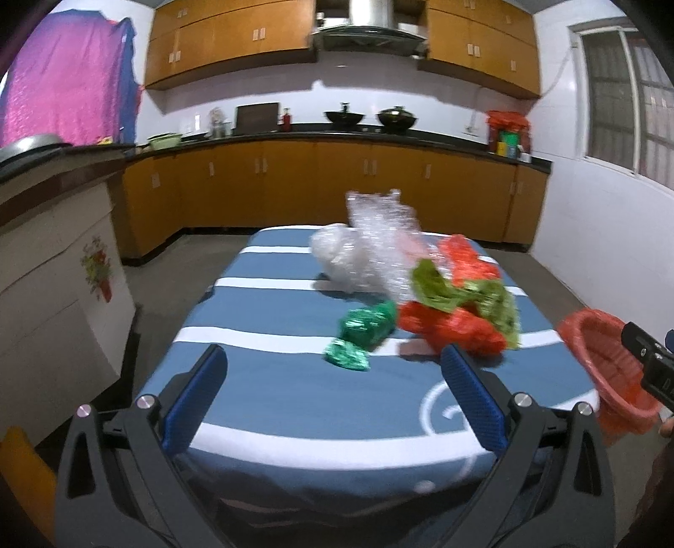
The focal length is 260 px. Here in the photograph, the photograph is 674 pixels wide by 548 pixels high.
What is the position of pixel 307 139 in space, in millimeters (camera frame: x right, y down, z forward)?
(-192, -917, 1566)

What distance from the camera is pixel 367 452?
173 millimetres

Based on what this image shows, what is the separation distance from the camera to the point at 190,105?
1.843m

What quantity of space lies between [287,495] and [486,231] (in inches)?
84.39

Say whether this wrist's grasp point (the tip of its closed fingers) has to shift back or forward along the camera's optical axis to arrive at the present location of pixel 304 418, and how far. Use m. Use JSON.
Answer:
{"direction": "forward", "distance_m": 0.070}

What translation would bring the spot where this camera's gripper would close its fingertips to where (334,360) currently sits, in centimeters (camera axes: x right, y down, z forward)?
(-0.1, 5.4, 13.1)

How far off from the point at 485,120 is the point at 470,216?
3.506ft

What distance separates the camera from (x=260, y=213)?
1.827 meters

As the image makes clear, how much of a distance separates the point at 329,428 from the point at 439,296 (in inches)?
7.08

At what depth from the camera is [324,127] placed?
1.972m

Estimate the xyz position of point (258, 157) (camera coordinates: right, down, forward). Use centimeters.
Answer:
(-54.6, -83.0, 162.8)

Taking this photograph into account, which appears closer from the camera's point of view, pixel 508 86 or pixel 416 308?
pixel 416 308

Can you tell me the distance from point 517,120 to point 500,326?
8.075 ft

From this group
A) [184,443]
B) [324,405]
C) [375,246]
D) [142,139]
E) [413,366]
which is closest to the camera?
[184,443]

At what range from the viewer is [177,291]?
1.235 m

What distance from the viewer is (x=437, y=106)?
182.1 centimetres

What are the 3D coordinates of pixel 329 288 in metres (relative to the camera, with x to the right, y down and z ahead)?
(-0.009, 0.018, 0.388)

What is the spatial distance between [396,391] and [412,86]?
241.4 cm

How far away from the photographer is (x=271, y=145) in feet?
5.207

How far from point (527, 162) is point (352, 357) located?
221.5 cm

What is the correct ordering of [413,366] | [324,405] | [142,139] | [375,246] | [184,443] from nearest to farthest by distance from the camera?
[184,443], [324,405], [413,366], [375,246], [142,139]

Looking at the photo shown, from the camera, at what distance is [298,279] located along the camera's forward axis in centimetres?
40.8

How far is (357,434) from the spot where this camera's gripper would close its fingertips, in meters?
0.115

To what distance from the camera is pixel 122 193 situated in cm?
117.4

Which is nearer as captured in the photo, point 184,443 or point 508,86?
point 184,443

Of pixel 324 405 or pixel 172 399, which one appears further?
pixel 324 405

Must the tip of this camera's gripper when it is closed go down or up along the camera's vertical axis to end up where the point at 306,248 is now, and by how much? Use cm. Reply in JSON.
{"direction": "up", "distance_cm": 9.1}
